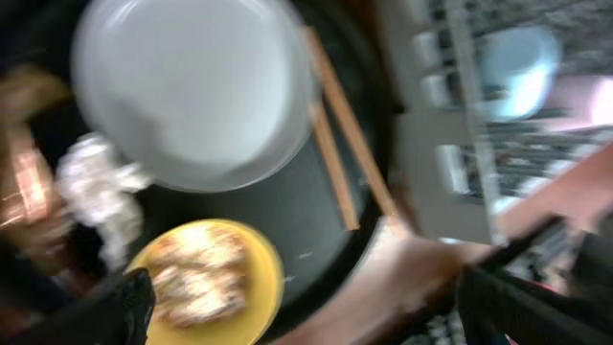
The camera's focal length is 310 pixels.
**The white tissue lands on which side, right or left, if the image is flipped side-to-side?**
right

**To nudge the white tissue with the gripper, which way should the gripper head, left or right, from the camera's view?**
left

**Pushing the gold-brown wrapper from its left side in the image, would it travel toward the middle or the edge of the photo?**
the middle

